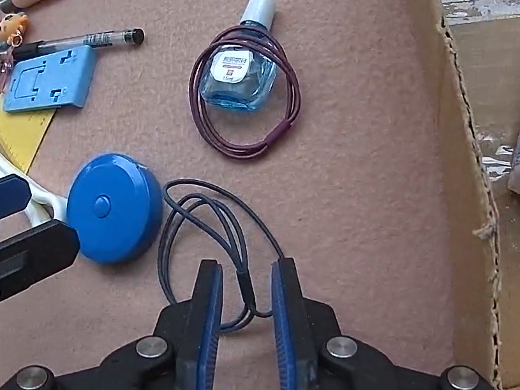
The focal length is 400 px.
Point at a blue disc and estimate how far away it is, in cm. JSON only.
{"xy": [114, 203], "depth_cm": 16.4}
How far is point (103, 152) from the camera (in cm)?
18.9
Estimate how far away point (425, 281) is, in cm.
12.6
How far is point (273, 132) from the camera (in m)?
0.15
